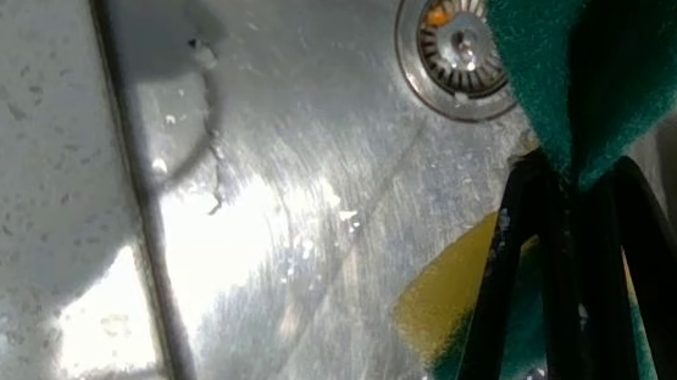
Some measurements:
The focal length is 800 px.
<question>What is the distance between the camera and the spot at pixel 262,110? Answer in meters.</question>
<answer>0.501</answer>
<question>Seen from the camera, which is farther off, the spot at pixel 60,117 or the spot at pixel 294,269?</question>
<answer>spot at pixel 294,269</answer>
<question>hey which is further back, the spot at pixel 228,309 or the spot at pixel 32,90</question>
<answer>spot at pixel 228,309</answer>
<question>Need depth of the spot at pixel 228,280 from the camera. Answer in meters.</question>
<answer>0.500</answer>
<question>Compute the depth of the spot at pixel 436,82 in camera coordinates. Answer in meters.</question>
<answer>0.534</answer>
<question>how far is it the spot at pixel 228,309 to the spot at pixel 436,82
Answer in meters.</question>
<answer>0.198</answer>
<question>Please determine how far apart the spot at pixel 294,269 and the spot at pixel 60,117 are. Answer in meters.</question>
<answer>0.250</answer>
